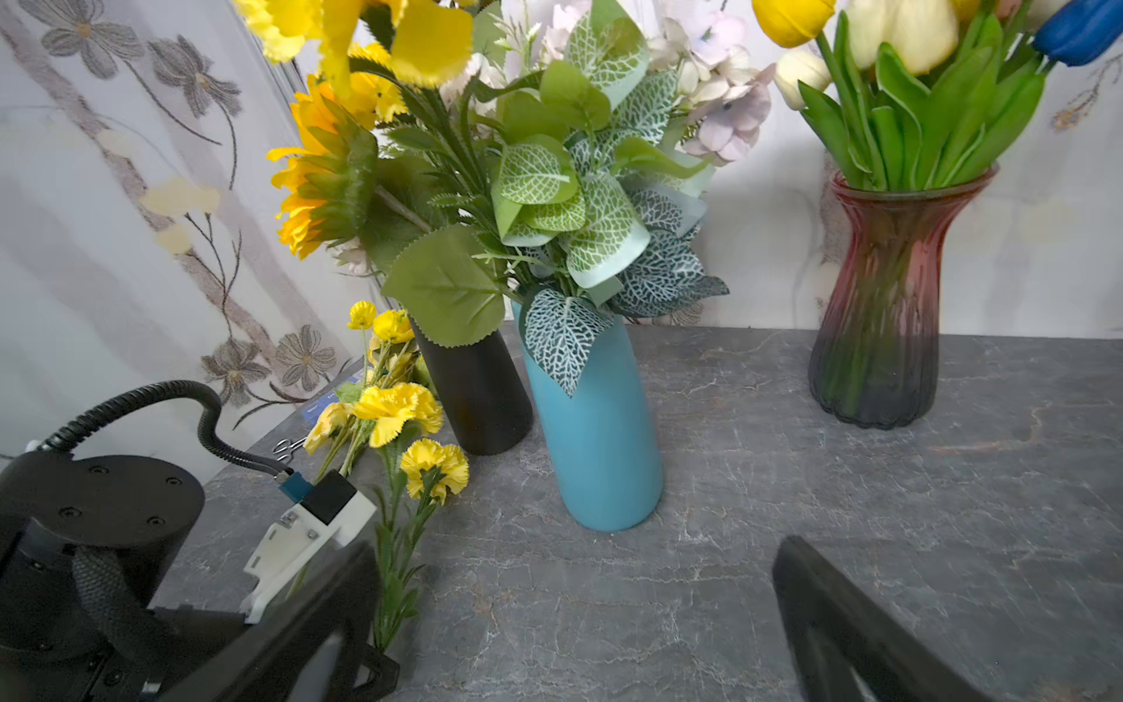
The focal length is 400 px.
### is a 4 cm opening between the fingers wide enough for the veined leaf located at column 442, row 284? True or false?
False

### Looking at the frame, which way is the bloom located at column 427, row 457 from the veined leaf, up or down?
Down

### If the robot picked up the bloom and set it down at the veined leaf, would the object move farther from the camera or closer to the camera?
Closer

